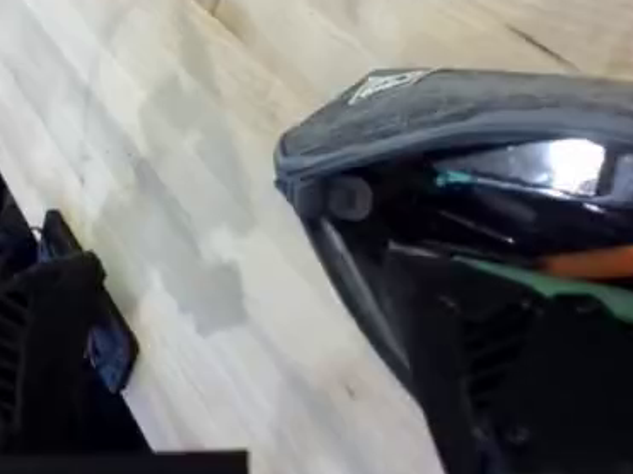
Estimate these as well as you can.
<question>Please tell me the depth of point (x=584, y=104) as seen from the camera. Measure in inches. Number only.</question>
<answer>6.7</answer>
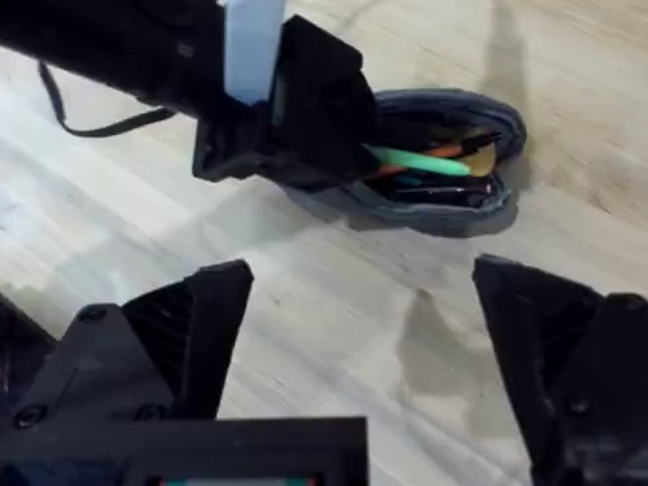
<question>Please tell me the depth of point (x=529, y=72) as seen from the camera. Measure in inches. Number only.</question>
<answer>16.5</answer>
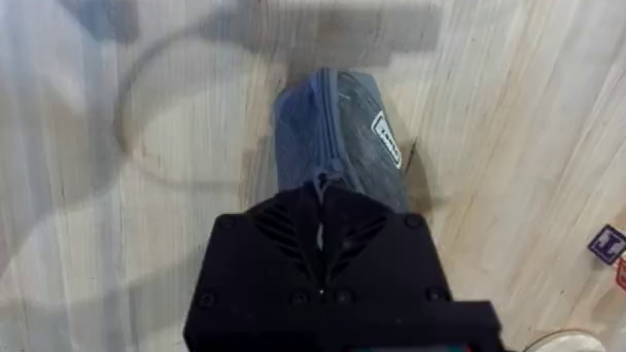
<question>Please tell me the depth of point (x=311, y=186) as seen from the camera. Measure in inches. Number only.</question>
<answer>7.4</answer>
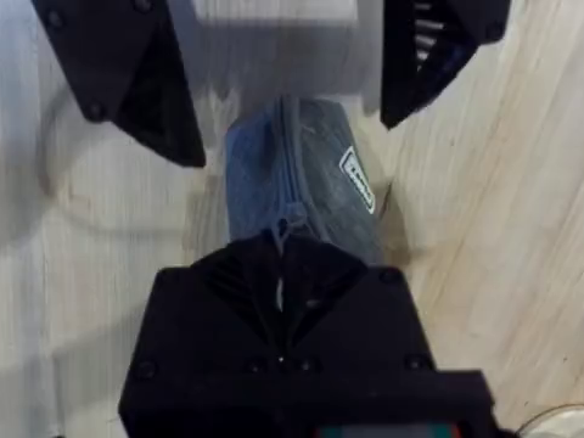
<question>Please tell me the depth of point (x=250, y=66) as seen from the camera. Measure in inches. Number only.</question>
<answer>10.5</answer>
